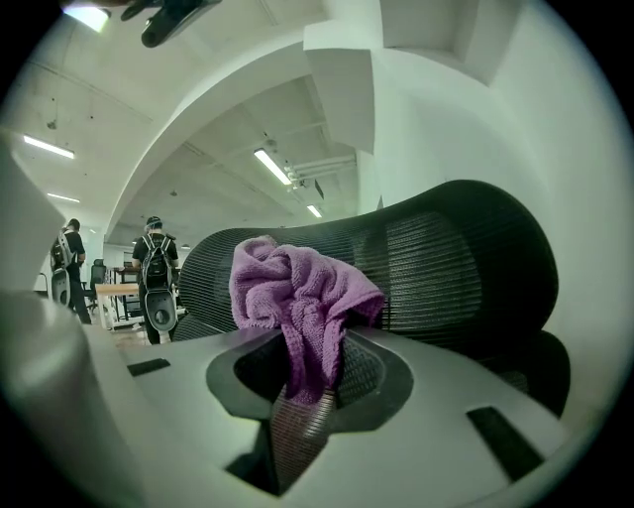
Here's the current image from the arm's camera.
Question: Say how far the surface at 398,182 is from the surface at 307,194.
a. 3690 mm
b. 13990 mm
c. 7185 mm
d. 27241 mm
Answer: a

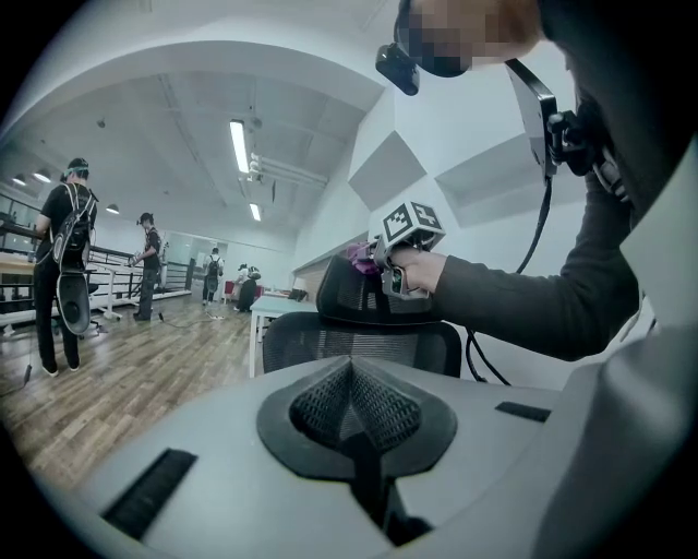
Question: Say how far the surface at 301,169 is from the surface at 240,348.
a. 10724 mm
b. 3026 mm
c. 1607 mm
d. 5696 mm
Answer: b

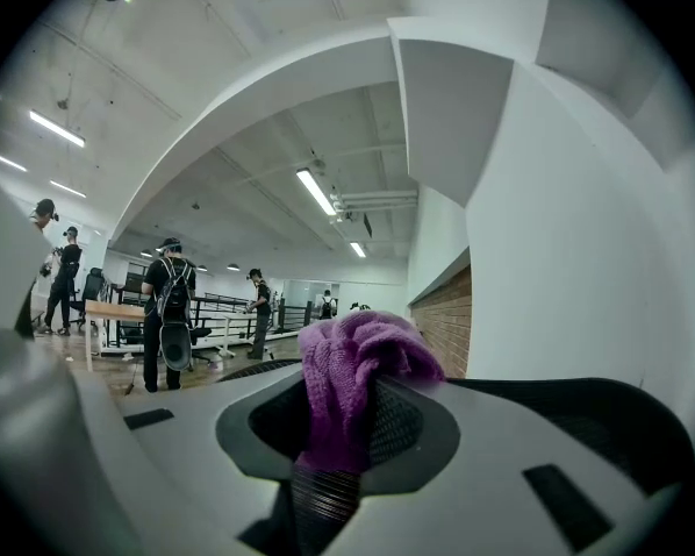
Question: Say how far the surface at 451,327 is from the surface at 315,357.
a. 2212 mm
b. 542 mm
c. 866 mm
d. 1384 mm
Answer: d

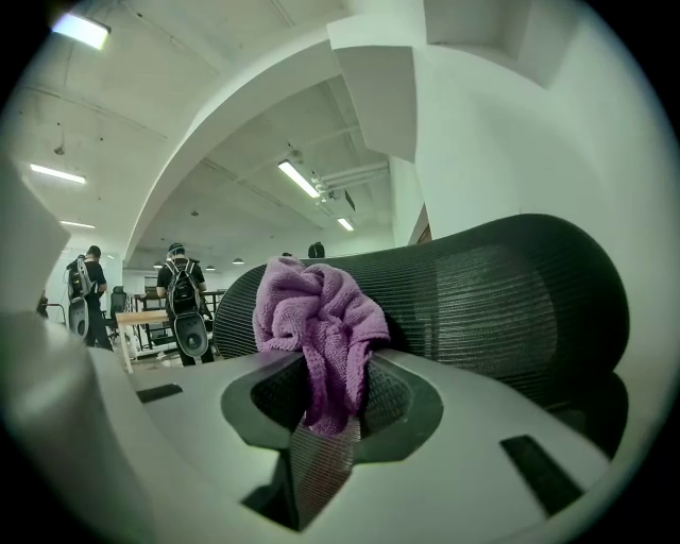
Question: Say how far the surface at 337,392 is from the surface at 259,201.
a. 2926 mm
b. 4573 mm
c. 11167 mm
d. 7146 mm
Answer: b

